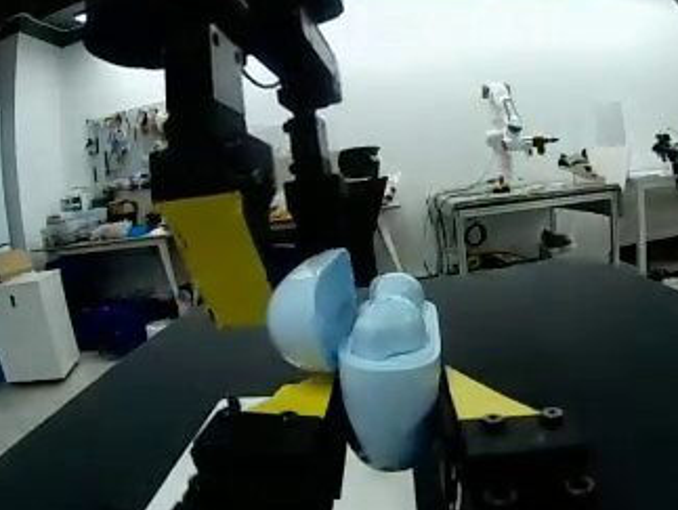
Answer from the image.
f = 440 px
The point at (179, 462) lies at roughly 0.27 metres from the camera.
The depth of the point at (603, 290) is 0.51 metres.
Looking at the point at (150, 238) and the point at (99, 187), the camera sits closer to the point at (150, 238).
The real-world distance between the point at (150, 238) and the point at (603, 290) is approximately 2.69 metres.
